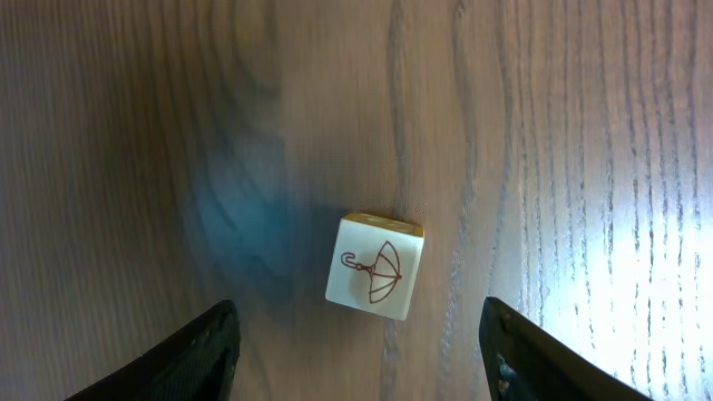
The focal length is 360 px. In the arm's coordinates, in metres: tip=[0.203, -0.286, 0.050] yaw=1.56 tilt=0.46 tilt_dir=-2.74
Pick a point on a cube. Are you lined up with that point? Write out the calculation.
Cube: pixel (380, 243)
Spot straight below the gripper: (370, 298)
Error right in the image ≈ 0.004 m
Error up in the image ≈ 0.020 m
Image right, in the arm's axes = (cos(yaw), sin(yaw)) = (cos(1.56), sin(1.56)) = (0.011, 1.000)
Image up, in the arm's axes = (-sin(yaw), cos(yaw)) = (-1.000, 0.011)
Move = error right · image right + error up · image up = 0.004 · (0.011, 1.000) + 0.020 · (-1.000, 0.011) = (-0.020, 0.004) m
New position = tip + move = (0.203, -0.286) + (-0.020, 0.004) = (0.183, -0.282) m
Length of the move = √((-0.020)² + 0.004²) = 0.02040 m
Lined up (within 0.02 m)? 0.02040 ≥ 0.02, so no
